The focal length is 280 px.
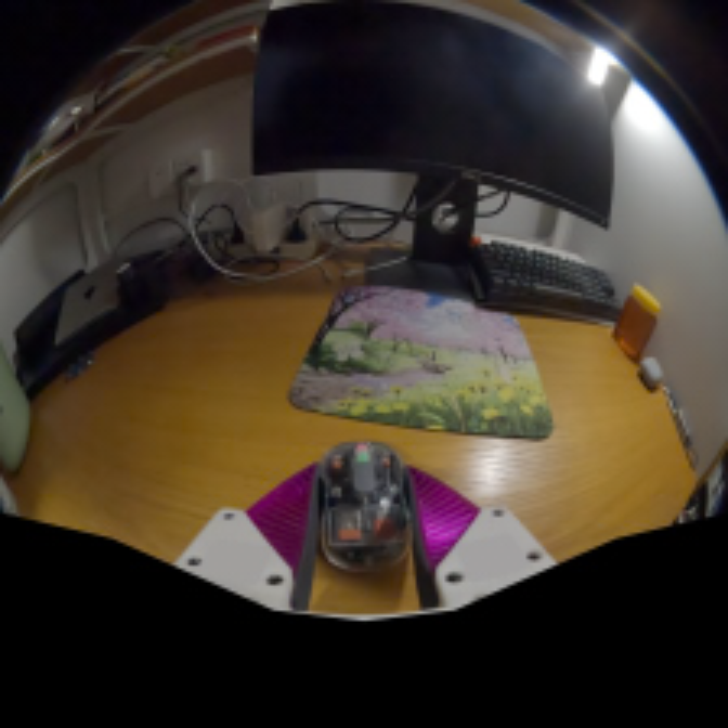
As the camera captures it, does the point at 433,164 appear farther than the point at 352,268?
No

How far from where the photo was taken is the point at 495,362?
0.303 meters

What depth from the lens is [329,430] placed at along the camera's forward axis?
23.8cm

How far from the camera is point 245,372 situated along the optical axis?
0.934ft

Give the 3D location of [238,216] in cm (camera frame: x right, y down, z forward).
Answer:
(-24.2, -28.2, 45.5)

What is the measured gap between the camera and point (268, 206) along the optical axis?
432mm

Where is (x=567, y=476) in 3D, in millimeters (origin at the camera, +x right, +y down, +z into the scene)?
(188, 105, 197)

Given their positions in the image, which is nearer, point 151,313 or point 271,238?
point 151,313

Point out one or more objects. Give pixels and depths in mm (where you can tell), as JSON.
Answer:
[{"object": "black stand", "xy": [446, 229], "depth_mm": 434}, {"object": "mouse", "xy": [359, 511]}, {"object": "desk", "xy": [164, 407], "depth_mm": 240}]

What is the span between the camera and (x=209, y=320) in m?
0.354

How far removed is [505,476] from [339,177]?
591 millimetres

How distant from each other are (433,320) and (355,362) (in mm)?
127

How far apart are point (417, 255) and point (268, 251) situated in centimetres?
26.9

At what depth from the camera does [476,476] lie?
20.7 cm

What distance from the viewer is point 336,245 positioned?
530mm

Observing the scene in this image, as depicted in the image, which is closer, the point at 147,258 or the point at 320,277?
the point at 320,277

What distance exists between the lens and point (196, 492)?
18.2 centimetres

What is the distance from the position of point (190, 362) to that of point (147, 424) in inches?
3.76
